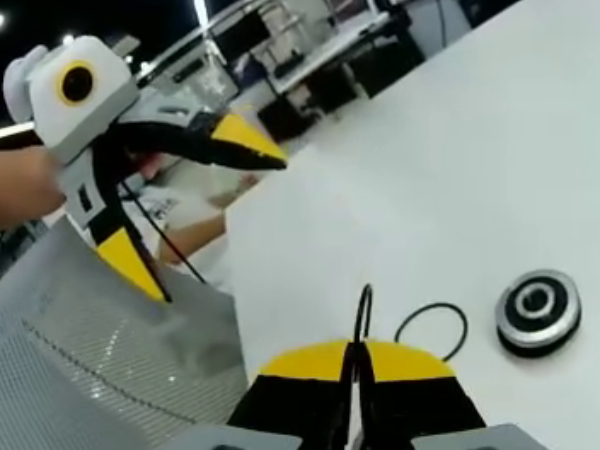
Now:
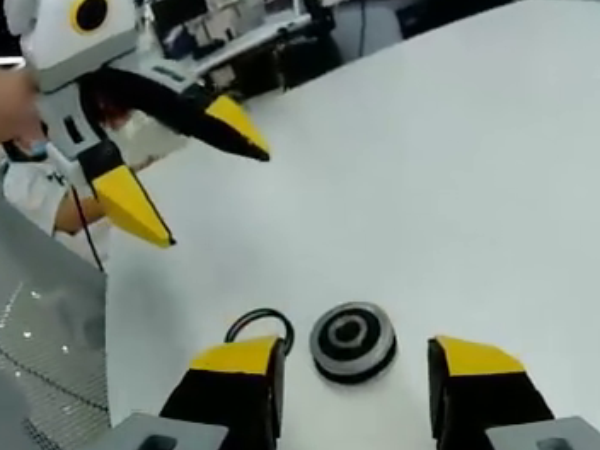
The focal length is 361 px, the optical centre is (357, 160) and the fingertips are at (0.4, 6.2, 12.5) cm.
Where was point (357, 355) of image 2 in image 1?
[545, 325]
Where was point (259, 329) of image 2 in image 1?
[424, 320]
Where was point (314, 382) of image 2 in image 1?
[495, 359]
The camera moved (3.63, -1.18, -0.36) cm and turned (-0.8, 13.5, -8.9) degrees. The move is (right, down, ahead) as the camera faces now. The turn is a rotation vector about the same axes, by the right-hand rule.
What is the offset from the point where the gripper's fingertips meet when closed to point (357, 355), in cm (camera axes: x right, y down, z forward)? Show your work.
Same point in image 1: (545, 325)
Lens distortion: too large to triangulate
Depth by eye ≈ 14.9 cm
Right of the camera ≈ 0.0 cm
Down from the camera ≈ 8.9 cm
Offset = (right, down, depth) - fingertips = (0.0, 8.9, 14.9) - (0.4, 6.2, 12.5) = (-0.4, 2.7, 2.4) cm
Is that point where the fingertips would close? no
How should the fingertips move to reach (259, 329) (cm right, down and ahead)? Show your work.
Same point in image 1: (424, 320)
Lens distortion: too large to triangulate
Depth by eye ≈ 19.8 cm
Right of the camera ≈ -6.0 cm
Down from the camera ≈ 10.3 cm
Offset = (right, down, depth) - fingertips = (-6.0, 10.3, 19.8) - (0.4, 6.2, 12.5) = (-6.4, 4.1, 7.3) cm
Is that point where the fingertips would close? no
